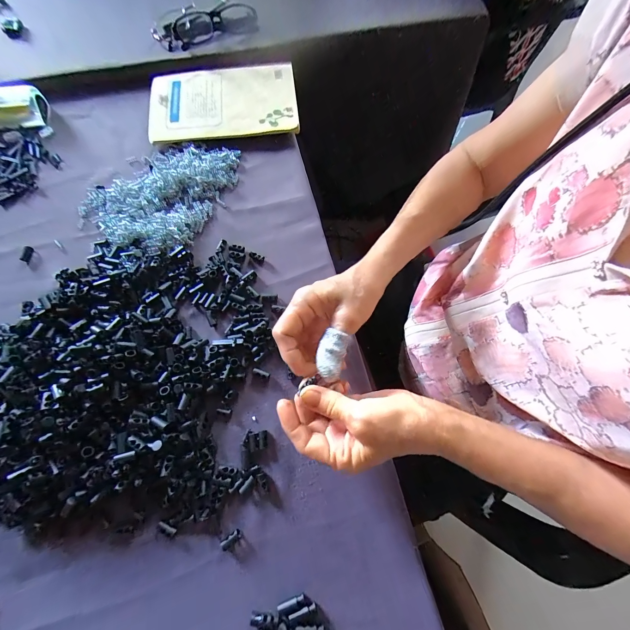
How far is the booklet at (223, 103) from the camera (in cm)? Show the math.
Edges: (148, 110), (296, 97)
True span: about 21.3 cm
Span in the image = sqrt((296 - 148)^2 + (110 - 97)^2) = 149 px
Focal length: about 290 px
Distance = focal length * true span / span in the image = 290 * 21.3 / 149 = 41.5 cm
